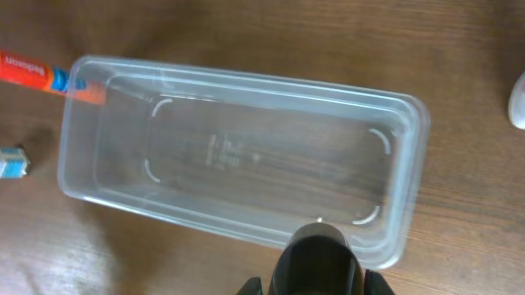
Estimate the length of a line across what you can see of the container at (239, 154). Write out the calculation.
Real size ≈ 13.8 cm
Opposite edges: (227, 236), (253, 74)
Size in pixels = √((253 - 227)² + (236 - 74)²) = 164 px
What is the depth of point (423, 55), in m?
0.326
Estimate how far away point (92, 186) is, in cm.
32.5
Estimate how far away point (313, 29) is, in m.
0.350
